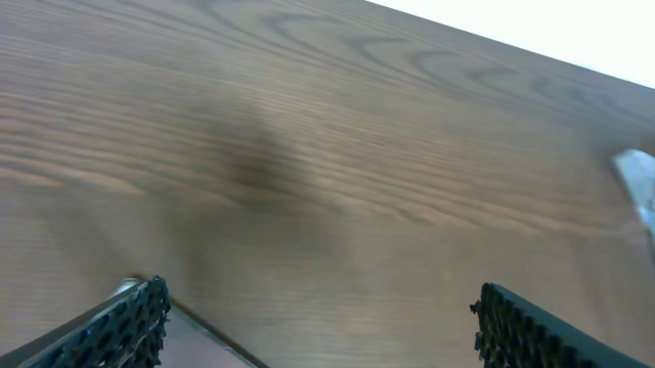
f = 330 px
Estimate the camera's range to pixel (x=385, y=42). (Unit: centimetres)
47.1 cm
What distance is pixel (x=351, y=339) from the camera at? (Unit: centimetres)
28.2 cm
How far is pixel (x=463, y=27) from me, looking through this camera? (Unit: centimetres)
54.9 cm
